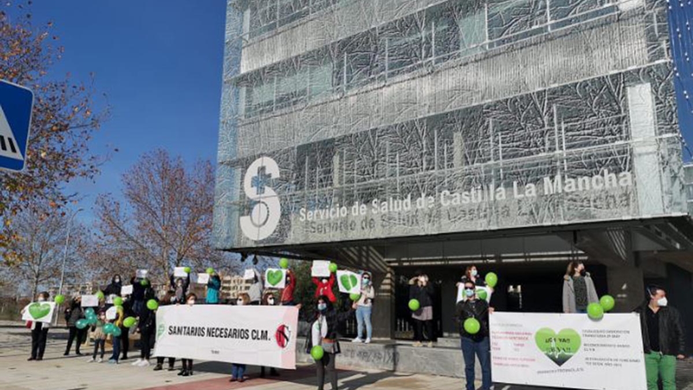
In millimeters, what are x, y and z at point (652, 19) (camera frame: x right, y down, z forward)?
(7767, -4456, 13438)

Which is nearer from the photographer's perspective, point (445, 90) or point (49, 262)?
point (445, 90)

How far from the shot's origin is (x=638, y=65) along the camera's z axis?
43.9ft

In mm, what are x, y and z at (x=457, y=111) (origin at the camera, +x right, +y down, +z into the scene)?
(3390, -2551, 16156)

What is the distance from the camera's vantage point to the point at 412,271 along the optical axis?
926 inches

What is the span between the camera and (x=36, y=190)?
1867 centimetres

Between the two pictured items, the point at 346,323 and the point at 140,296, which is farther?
the point at 346,323

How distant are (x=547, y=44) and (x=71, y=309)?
16.1m

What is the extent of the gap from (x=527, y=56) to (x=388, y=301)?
11446 mm

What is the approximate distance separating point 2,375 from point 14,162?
9520 mm

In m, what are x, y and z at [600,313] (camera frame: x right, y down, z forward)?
(3.85, 1.80, 8.02)

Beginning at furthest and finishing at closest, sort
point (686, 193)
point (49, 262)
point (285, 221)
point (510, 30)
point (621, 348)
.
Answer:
point (49, 262) > point (285, 221) > point (510, 30) > point (686, 193) > point (621, 348)

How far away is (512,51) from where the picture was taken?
1556 centimetres

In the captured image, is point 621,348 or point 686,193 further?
point 686,193

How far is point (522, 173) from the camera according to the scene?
14.5m

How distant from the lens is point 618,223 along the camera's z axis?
521 inches

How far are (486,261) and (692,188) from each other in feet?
23.8

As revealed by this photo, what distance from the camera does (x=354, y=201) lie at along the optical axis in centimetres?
1783

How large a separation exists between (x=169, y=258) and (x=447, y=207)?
70.0 ft

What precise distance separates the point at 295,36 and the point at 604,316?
16.7 meters

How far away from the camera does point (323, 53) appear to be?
795 inches

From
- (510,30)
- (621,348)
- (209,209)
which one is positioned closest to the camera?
(621,348)

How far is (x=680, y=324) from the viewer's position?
7.55 metres
